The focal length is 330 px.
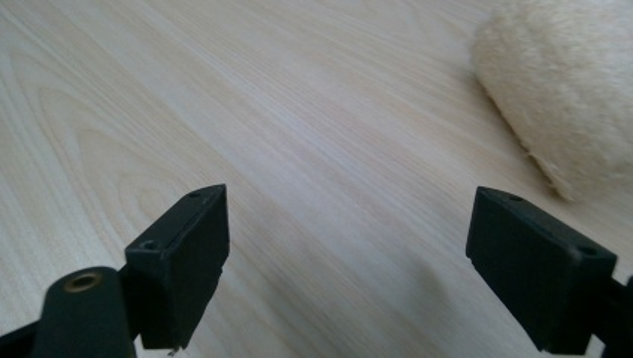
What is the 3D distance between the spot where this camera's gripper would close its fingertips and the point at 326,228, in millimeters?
21

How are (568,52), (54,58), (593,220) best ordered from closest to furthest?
(568,52) → (593,220) → (54,58)

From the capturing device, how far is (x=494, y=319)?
0.361 ft

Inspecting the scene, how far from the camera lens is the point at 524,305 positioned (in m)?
0.072

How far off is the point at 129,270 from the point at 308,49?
0.499 feet

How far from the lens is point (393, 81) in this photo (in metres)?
0.167

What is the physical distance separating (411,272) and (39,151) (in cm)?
17.4

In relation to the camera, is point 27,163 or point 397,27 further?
point 397,27

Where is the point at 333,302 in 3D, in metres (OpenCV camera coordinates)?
(0.006, 0.044, 0.114)

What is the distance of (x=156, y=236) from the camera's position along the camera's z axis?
0.066m

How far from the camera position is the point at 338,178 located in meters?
0.139

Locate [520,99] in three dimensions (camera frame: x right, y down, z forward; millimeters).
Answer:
(77, -30, 121)

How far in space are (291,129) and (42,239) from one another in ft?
0.366

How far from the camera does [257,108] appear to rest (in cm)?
16.0

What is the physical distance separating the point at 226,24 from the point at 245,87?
56 millimetres

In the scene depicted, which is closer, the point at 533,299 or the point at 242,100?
the point at 533,299

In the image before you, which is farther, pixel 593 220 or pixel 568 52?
pixel 593 220

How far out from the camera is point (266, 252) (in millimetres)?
124

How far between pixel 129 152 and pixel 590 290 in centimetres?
16.6

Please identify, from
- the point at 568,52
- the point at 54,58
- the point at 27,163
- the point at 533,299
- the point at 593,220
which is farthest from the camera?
the point at 54,58

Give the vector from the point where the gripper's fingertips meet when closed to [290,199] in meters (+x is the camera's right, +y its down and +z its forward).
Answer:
(-0.019, 0.002, 0.023)

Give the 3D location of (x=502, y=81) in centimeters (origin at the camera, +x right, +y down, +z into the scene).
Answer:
(7.4, -3.9, 12.8)

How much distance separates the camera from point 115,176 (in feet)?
0.466

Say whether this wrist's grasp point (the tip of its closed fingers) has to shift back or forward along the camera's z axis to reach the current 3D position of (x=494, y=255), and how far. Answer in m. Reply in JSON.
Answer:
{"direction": "back", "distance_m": 0.030}

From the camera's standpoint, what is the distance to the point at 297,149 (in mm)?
147

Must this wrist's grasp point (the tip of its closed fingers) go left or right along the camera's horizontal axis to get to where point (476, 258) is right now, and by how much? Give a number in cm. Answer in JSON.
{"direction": "right", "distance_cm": 3.6}

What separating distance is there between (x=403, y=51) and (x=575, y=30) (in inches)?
3.36
